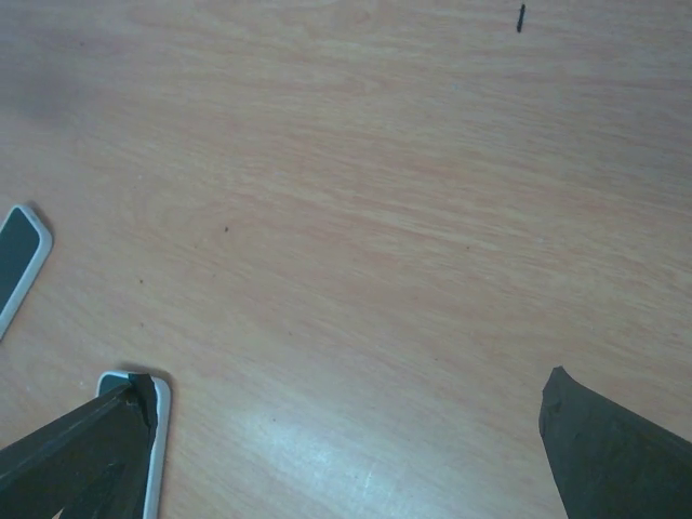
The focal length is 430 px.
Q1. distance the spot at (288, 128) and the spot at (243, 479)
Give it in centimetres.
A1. 25.3 centimeters

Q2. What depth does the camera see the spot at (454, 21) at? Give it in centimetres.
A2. 26.9 centimeters

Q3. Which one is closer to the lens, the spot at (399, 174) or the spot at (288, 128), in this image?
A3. The spot at (399, 174)

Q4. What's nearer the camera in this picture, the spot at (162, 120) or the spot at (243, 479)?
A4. The spot at (243, 479)

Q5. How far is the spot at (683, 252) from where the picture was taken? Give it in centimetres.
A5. 20.2 centimeters

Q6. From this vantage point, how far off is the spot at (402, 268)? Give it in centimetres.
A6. 26.3 centimeters

